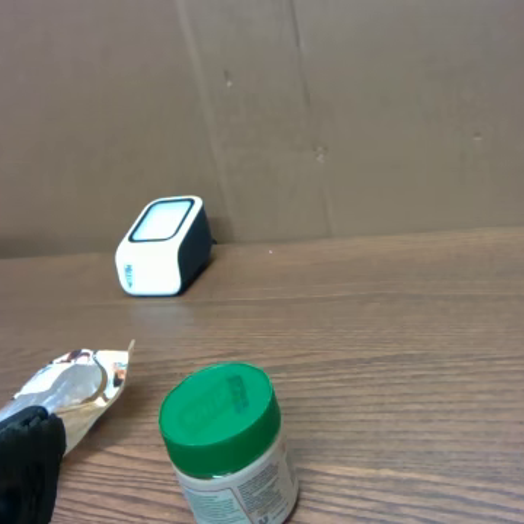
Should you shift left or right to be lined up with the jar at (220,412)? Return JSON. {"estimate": "left"}
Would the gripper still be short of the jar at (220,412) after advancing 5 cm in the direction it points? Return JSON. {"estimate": true}
